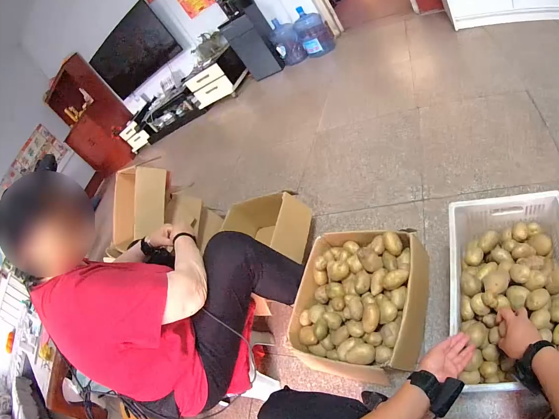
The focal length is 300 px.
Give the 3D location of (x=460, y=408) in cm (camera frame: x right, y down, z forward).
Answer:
(46.4, 55.3, 58.8)

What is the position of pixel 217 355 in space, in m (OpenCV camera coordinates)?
(-0.186, 0.392, 0.753)

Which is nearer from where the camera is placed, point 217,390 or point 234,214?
point 217,390

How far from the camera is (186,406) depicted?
2.166ft

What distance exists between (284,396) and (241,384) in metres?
0.381

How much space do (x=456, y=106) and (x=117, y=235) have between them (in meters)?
1.867

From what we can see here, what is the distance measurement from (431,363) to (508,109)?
1.319m

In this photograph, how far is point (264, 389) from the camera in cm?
84.6

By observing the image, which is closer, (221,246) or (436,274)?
(221,246)

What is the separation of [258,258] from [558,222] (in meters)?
0.826

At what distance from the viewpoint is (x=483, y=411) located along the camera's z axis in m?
0.547

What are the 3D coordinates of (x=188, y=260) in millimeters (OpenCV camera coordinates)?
(-233, 124, 740)

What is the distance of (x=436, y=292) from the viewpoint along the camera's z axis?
835 mm

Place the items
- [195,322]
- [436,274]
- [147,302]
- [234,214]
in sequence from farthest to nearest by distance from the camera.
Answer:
[234,214], [436,274], [195,322], [147,302]

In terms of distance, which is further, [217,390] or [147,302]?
[217,390]

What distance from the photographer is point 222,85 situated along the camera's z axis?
303.6 cm

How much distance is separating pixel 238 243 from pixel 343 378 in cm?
54.8

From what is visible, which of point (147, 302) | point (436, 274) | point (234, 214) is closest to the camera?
point (147, 302)

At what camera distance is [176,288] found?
0.638m

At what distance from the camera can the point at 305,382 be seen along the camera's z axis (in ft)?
3.050

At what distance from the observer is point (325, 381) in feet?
2.901

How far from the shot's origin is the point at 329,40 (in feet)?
8.720

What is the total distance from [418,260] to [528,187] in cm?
57.7
